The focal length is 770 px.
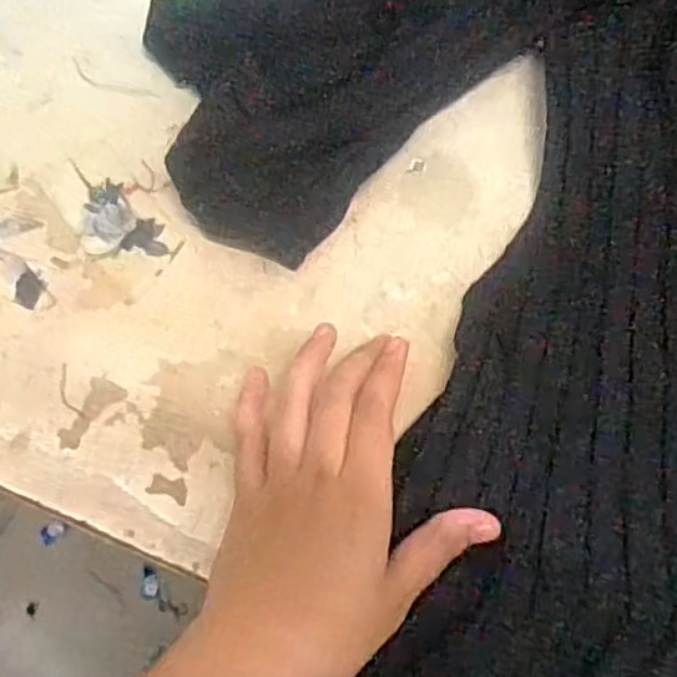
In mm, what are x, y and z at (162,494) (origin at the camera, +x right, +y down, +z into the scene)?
(-78, 67, 344)

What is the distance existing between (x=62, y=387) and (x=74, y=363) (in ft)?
0.042

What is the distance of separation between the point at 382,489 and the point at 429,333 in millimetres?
91

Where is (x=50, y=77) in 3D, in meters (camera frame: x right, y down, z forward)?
(-0.182, -0.164, 0.461)

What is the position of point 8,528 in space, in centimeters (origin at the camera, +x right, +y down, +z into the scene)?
(-44.7, 25.3, 105.3)

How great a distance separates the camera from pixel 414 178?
1.359 ft

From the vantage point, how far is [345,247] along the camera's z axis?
0.398 m

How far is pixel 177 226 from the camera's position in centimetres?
40.8

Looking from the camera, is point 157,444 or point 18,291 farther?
point 18,291

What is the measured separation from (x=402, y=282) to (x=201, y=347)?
10.4 centimetres

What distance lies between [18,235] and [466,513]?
0.271 meters

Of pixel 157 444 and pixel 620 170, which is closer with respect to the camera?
pixel 157 444

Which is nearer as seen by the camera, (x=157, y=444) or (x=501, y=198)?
(x=157, y=444)

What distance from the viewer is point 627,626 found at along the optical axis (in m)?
0.369

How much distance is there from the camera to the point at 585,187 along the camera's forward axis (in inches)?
15.33

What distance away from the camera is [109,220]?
410mm

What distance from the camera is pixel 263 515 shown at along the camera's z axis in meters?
0.310

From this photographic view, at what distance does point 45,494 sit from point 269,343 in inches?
4.76

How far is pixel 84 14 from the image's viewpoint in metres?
0.489

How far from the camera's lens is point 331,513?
0.987ft

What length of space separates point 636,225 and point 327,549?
0.215m
